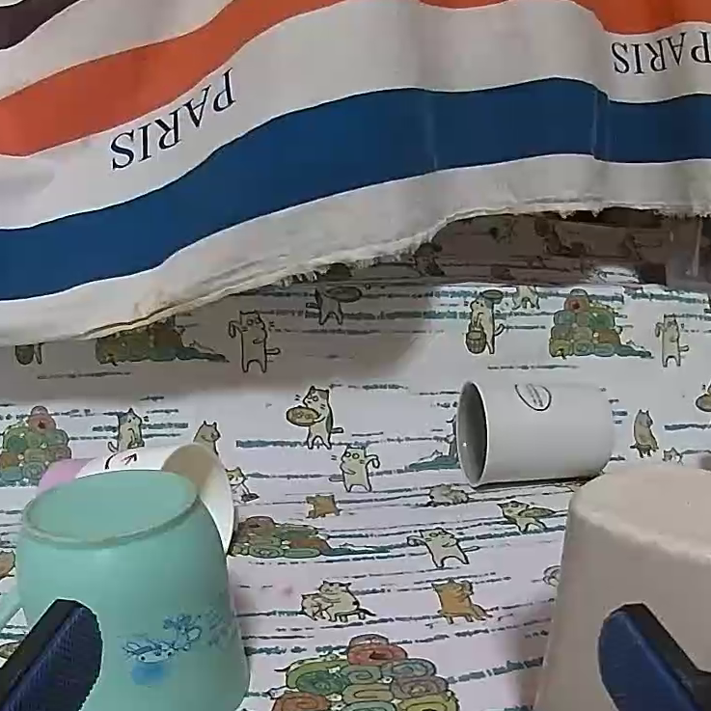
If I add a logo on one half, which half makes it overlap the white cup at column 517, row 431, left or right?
right
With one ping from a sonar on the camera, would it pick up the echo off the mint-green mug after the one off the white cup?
no
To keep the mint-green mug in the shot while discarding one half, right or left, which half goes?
right
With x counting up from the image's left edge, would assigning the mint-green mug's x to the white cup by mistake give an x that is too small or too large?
too small
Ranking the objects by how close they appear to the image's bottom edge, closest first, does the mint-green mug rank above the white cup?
yes
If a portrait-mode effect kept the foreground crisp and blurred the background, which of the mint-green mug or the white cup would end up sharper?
the mint-green mug
